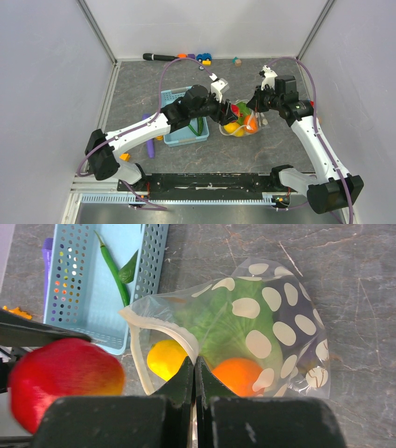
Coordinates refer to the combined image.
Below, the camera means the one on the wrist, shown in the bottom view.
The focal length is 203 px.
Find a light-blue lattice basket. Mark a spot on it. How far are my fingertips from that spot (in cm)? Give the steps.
Where the fingertips would meet: at (194, 359), depth ≈ 15.0 cm
Light-blue lattice basket: at (88, 284), depth ≈ 46.6 cm
Ahead = object depth − fingertip depth = 46.6 − 15.0 = 31.6 cm
Right of the fingertips ≈ -24.9 cm
Down from the fingertips ≈ -13.7 cm
Total distance = √(ahead² + right² + down²) = √(31.6² + (-24.9)² + (-13.7)²) = 42.5 cm
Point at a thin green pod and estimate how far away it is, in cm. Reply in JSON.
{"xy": [112, 270], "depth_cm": 42.4}
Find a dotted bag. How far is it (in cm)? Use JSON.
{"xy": [280, 317], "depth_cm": 22.3}
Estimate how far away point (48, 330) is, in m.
0.148
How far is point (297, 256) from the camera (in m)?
0.317
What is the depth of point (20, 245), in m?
0.555
